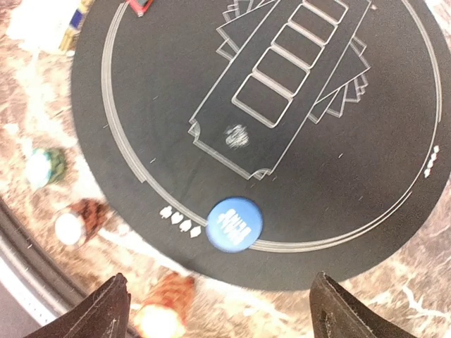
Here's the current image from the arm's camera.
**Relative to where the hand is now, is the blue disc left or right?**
right

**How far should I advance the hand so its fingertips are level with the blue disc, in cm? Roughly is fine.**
11 centimeters

